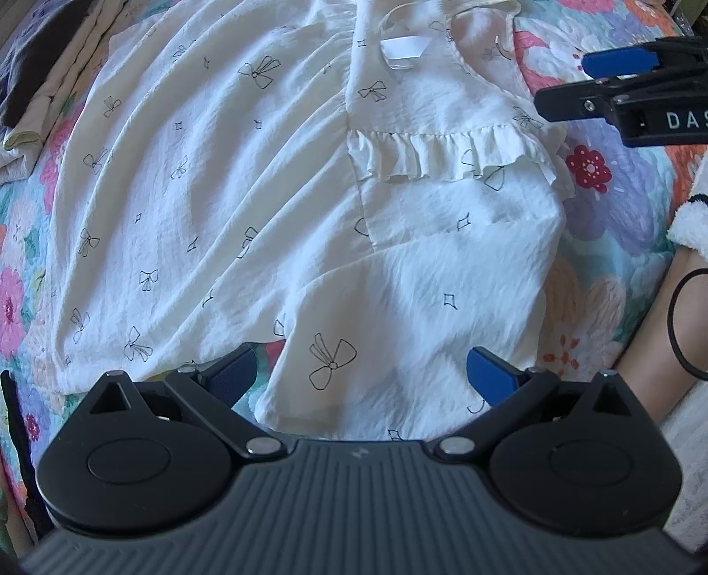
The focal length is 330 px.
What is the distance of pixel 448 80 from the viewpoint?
0.246 meters

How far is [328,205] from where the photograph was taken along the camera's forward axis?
254 millimetres

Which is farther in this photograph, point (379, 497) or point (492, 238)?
point (492, 238)

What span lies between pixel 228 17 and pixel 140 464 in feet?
1.495

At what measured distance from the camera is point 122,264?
0.288 metres

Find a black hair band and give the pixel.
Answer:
(672, 318)

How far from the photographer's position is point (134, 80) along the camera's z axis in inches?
12.32

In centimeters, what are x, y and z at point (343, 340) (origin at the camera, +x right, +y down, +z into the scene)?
(-0.9, 4.1, 21.5)

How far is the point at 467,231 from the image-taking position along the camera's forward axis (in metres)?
0.215

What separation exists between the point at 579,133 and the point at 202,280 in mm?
367

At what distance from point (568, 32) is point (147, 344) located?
1.917 ft

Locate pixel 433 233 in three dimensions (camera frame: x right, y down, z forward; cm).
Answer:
(5.2, -3.0, 22.3)

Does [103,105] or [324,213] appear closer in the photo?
[324,213]

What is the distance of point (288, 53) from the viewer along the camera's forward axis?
28.1 cm

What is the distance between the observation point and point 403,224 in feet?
0.764

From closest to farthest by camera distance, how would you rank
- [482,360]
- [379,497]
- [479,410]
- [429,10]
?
1. [379,497]
2. [482,360]
3. [479,410]
4. [429,10]

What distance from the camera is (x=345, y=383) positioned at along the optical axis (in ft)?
0.699

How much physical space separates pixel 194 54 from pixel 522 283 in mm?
417
